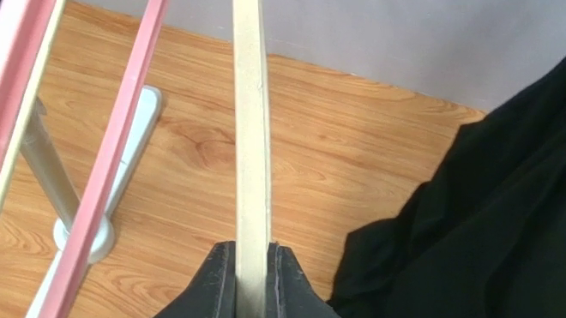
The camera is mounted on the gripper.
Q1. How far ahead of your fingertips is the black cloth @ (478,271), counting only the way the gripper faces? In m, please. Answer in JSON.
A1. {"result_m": 0.118}

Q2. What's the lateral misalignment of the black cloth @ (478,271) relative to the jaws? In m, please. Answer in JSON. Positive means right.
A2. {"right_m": 0.157}

